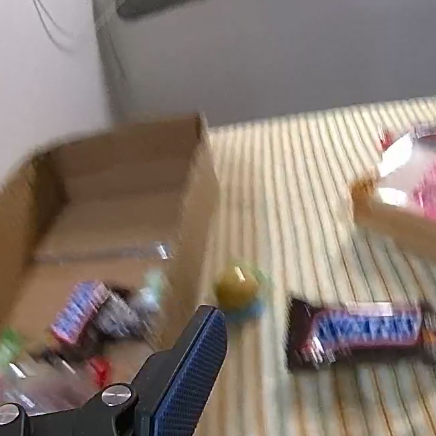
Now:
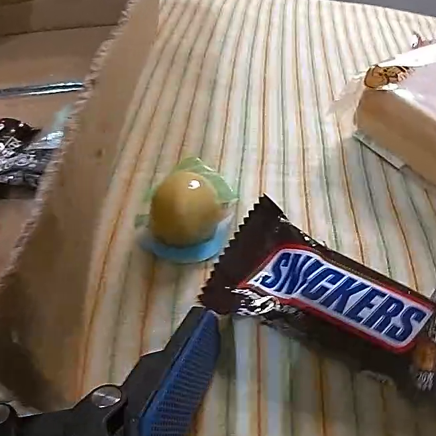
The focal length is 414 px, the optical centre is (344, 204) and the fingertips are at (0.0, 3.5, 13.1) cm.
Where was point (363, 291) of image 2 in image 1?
[377, 320]
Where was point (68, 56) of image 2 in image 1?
[145, 218]
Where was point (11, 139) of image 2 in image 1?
[115, 300]
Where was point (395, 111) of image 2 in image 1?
[377, 209]
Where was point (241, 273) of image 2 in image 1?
[299, 339]
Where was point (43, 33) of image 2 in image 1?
[120, 197]
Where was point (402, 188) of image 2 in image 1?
[396, 256]
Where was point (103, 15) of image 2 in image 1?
[166, 180]
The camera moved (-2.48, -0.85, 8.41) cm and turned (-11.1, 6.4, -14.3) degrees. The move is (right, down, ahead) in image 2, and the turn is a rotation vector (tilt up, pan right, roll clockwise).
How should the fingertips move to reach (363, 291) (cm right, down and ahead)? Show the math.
In image 1: (377, 320)
Lens distortion: small
Corrected for the turn = (377, 320) rotated by (11.1, -6.4, 14.3) degrees = (312, 236)
Disparity in y = 236 - 291 = -55 px
Pixels from centre = 236 - 204 = 32 px
Depth = (focal length * move down - pixels from centre * move ahead) / disparity = (414 * (-0.85) - 32 * 8.41) / (-55) = (-351.9 - 269.12) / (-55) = -621.02 / (-55) = 11.3 cm
Right of the camera = (x - centre x) * depth / focal length = (363 - 344) * 11.3 / 414 = 0.5 cm
Down from the camera = (y - centre y) * depth / focal length = (291 - 204) * 11.3 / 414 = 2.4 cm
Offset = (right, down, depth) - fingertips = (0.5, 2.4, 11.3) - (0.0, 3.5, 13.1) = (0.5, -1.1, -1.8) cm
Between the fingers? maybe
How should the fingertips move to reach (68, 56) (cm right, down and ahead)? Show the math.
In image 1: (145, 218)
Lens distortion: too large to triangulate
Depth by eye ~ 19.1 cm
Right of the camera ~ -16.1 cm
Down from the camera ~ -8.6 cm
Offset = (right, down, depth) - fingertips = (-16.1, -8.6, 19.1) - (0.0, 3.5, 13.1) = (-16.1, -12.1, 6.0) cm
Between the fingers? no
